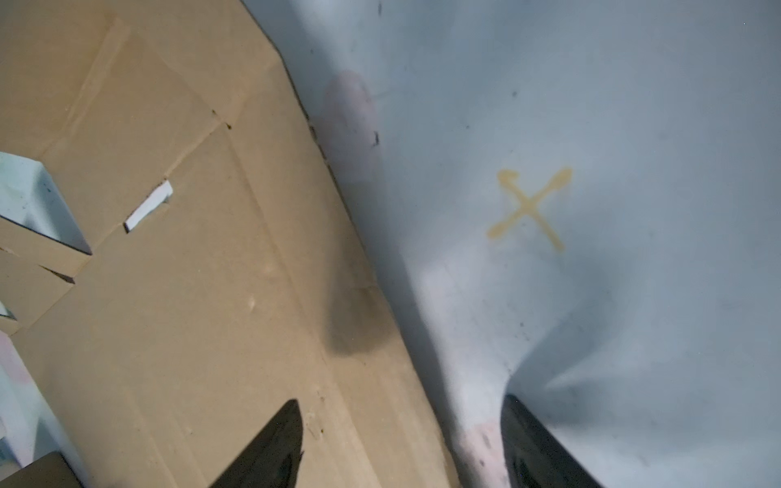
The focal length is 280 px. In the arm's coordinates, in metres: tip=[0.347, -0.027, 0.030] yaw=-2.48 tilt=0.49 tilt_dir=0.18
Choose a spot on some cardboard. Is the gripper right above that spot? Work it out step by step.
Cardboard: pixel (190, 296)
Spot straight below the gripper: (411, 382)
Error right in the image ≈ -0.126 m
Error up in the image ≈ 0.016 m
Image right, in the arm's axes = (cos(yaw), sin(yaw)) = (cos(-2.48), sin(-2.48)) = (-0.789, -0.614)
Image up, in the arm's axes = (-sin(yaw), cos(yaw)) = (0.614, -0.789)
Move = error right · image right + error up · image up = -0.126 · (-0.789, -0.614) + 0.016 · (0.614, -0.789) = (0.109, 0.065) m
New position = tip + move = (0.347, -0.027) + (0.109, 0.065) = (0.456, 0.038) m
Distance to move = √(0.109² + 0.065²) = 0.127 m
Lined up (within 0.02 m)? 0.127 ≥ 0.02, so no
